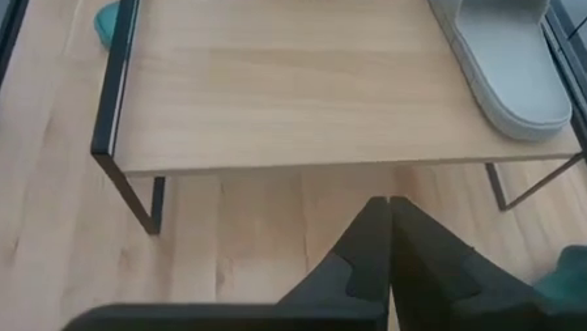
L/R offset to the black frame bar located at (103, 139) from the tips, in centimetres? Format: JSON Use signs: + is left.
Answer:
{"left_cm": 17.9}
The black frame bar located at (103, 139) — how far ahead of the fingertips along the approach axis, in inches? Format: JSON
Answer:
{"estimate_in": 6.7}
